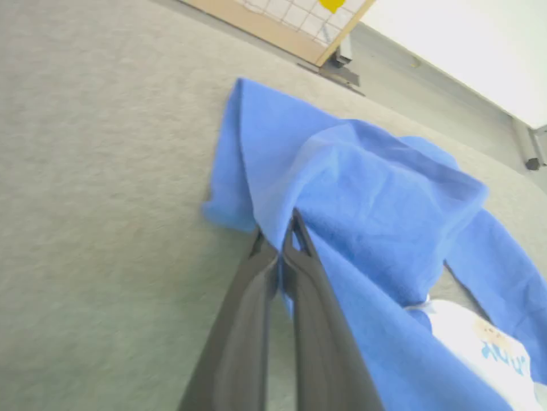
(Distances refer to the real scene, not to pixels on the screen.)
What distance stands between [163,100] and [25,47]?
0.081m

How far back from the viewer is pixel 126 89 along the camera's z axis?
172mm

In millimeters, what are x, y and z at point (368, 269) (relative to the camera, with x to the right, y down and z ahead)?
(61, 41, 183)

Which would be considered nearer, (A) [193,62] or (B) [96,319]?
(B) [96,319]

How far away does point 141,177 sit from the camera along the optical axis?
0.520ft

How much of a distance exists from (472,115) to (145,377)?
150.0cm

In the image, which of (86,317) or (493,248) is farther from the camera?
(493,248)

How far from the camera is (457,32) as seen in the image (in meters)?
0.894

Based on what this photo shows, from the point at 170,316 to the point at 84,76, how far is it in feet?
0.492

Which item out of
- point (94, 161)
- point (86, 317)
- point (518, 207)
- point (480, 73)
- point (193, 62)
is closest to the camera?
point (86, 317)

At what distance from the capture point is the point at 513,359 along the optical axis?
0.623 ft

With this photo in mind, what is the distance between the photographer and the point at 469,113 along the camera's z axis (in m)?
1.200

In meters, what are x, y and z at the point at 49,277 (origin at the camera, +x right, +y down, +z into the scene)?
(-0.105, 0.033, 0.127)

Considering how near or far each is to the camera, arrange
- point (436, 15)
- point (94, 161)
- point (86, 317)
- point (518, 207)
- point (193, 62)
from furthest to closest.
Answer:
point (436, 15)
point (518, 207)
point (193, 62)
point (94, 161)
point (86, 317)

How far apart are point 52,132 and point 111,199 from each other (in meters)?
0.049

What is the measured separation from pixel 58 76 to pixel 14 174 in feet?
0.214

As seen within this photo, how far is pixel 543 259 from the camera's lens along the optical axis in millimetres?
380

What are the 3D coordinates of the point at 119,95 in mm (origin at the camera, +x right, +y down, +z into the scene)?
(-96, -69, 168)

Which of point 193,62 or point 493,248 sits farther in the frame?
point 493,248

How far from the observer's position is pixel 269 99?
221 mm

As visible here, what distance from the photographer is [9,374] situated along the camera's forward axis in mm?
112

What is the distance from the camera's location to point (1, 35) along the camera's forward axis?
0.148 m

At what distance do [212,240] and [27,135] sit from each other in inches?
4.41
